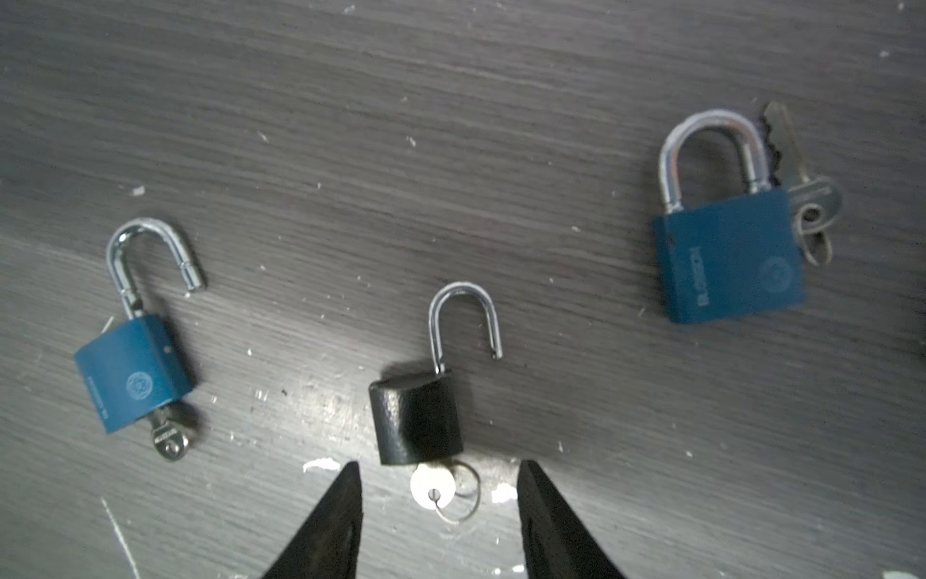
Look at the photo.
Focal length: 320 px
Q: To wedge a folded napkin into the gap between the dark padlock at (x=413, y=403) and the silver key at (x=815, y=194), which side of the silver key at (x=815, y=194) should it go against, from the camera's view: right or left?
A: left
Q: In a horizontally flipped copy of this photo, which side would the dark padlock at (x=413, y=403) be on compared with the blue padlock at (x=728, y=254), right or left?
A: right
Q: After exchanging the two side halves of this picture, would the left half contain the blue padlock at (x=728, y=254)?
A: yes
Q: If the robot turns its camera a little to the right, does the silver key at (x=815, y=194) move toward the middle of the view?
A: yes
